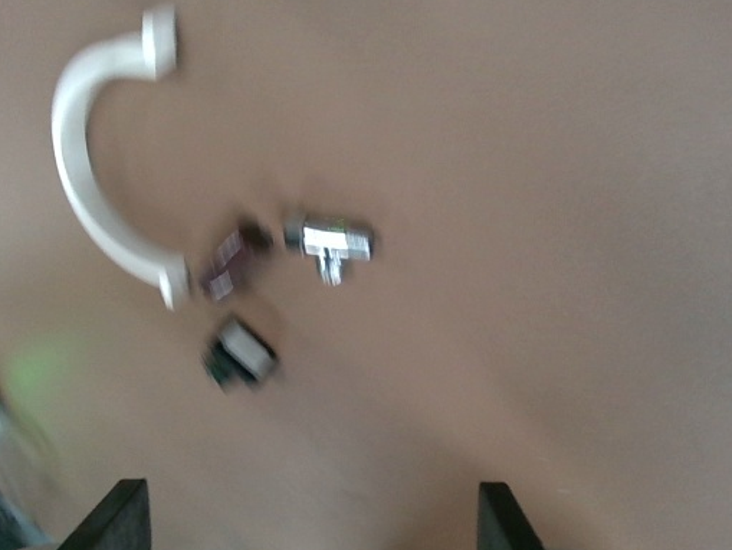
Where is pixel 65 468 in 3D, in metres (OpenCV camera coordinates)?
(-0.356, 0.229, 0.635)

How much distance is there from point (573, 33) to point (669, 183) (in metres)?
0.095

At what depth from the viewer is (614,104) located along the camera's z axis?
29.7 cm

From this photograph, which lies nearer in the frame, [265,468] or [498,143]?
[498,143]

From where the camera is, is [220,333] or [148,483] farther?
[148,483]

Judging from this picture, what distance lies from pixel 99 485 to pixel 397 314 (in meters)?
0.465

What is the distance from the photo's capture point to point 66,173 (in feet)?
1.299

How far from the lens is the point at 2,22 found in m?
0.378

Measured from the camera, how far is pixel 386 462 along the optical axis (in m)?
0.473

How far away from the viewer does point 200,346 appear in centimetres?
47.1

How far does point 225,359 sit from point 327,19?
0.251 metres

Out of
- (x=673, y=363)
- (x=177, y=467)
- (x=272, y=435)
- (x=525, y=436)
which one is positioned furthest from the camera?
(x=177, y=467)

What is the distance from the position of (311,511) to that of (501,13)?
45.8cm

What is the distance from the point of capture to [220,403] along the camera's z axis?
1.639 ft

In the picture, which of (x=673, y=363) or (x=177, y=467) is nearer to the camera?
(x=673, y=363)

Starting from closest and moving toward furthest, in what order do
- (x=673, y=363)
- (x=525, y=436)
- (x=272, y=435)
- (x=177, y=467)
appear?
(x=673, y=363) → (x=525, y=436) → (x=272, y=435) → (x=177, y=467)

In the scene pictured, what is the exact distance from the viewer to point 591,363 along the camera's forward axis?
14.62 inches

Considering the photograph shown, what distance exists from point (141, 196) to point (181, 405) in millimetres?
209

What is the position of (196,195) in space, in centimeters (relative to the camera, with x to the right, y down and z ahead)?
(-12.2, -5.7, 39.9)

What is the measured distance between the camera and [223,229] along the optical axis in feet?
1.336

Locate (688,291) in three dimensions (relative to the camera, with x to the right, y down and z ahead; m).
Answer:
(0.189, 0.010, 0.331)

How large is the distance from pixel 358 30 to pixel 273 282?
7.29 inches

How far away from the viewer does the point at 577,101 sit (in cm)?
30.1
